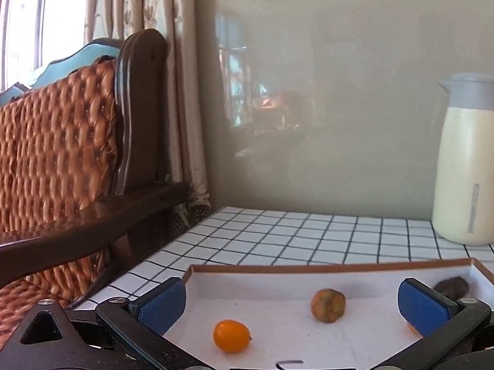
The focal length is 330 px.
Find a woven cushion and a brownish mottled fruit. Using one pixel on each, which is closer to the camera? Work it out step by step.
Woven cushion: at (33, 162), depth ~ 64.7 cm
Brownish mottled fruit: at (327, 305), depth ~ 31.6 cm
Compare the depths: 31.6 < 64.7
Closer to the camera: brownish mottled fruit
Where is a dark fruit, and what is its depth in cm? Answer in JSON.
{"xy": [452, 286], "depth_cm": 31.8}
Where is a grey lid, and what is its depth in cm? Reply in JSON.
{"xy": [478, 93], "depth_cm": 41.6}
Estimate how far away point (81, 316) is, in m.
0.082
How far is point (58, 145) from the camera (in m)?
0.603
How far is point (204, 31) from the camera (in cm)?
65.7
